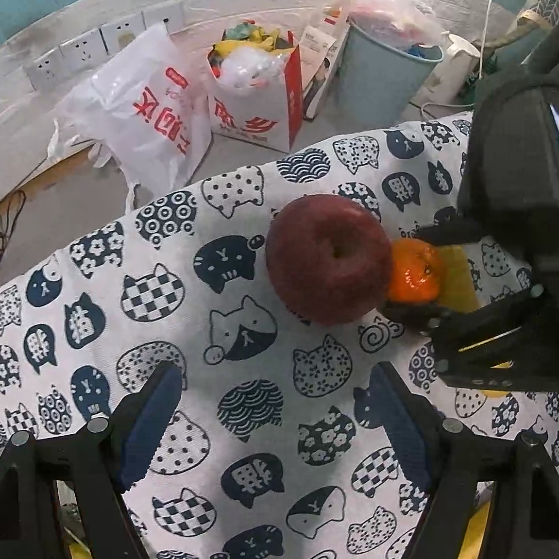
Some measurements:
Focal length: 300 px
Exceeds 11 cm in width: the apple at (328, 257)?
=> Nope
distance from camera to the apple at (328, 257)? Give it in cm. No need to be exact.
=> 14 cm
